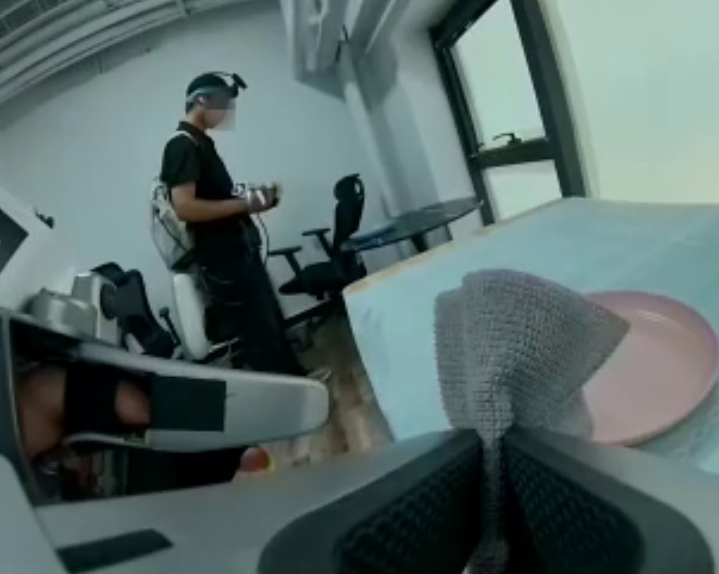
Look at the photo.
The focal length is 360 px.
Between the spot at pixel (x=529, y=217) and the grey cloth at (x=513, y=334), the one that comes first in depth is the grey cloth at (x=513, y=334).
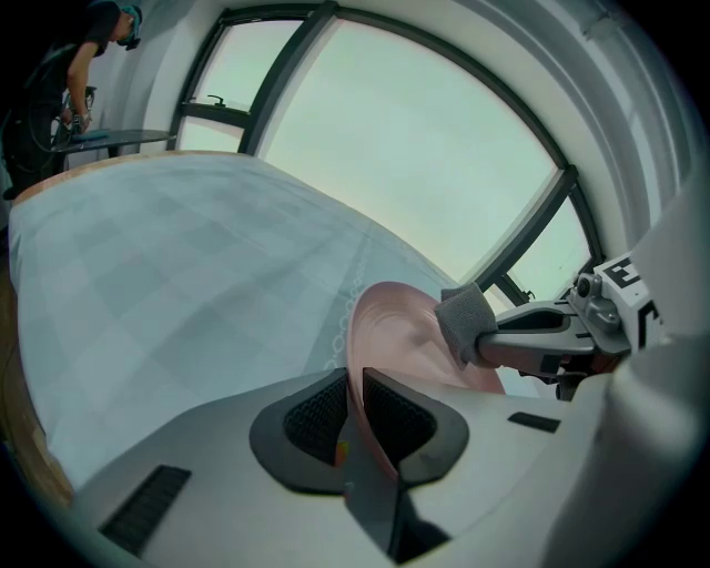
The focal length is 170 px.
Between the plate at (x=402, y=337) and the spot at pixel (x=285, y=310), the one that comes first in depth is the spot at pixel (x=285, y=310).
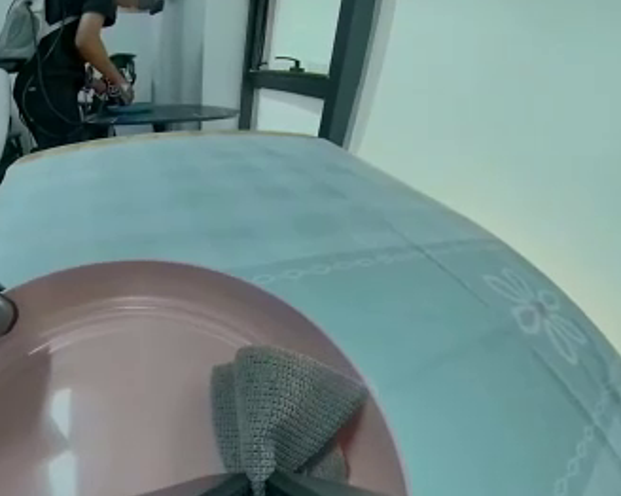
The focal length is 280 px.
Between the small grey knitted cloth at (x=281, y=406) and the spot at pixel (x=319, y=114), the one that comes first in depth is the small grey knitted cloth at (x=281, y=406).
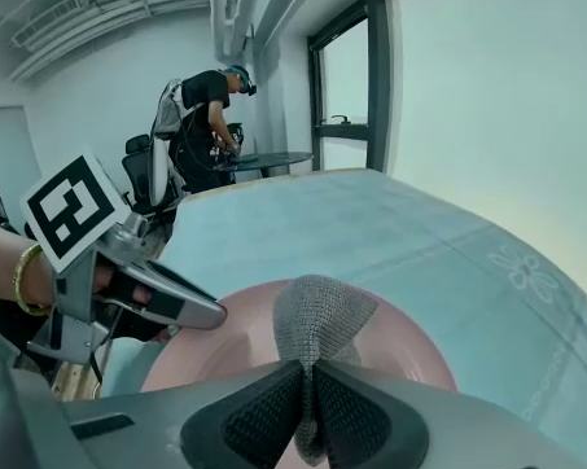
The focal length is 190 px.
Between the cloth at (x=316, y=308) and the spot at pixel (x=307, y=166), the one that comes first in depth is the cloth at (x=316, y=308).
